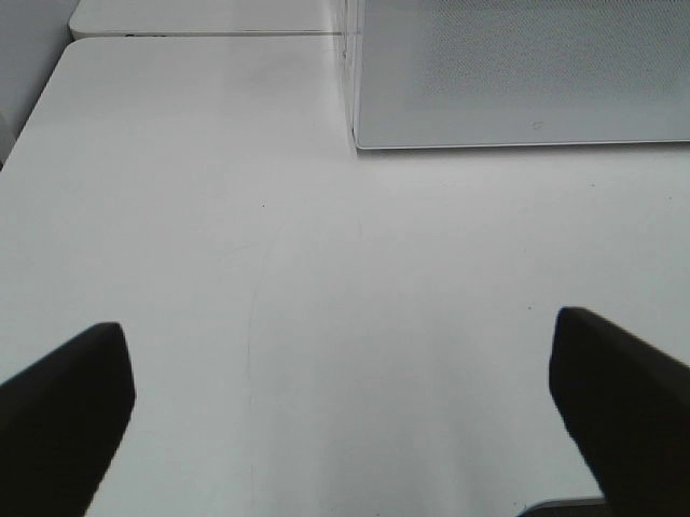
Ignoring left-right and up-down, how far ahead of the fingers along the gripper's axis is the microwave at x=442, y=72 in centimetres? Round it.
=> 40 centimeters.
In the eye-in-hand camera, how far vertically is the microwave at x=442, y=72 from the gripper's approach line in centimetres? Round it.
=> Up: 4 centimeters.
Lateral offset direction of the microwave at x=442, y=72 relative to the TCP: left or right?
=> Right.
